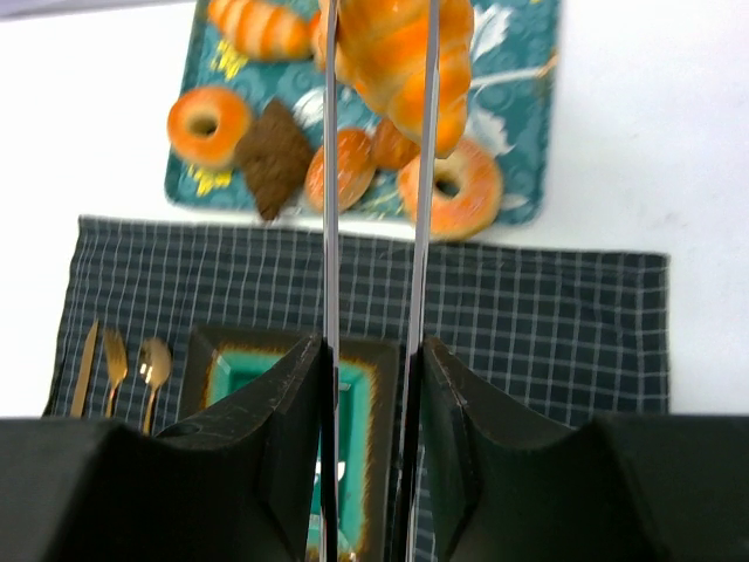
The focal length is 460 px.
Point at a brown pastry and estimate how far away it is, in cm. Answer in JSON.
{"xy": [274, 155], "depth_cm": 41.0}
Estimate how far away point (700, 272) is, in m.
0.358
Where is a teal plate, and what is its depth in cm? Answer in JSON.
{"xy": [513, 47], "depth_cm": 41.5}
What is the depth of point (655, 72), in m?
0.385
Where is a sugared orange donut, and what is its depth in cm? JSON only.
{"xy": [208, 120], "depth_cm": 45.4}
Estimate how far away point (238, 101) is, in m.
0.449
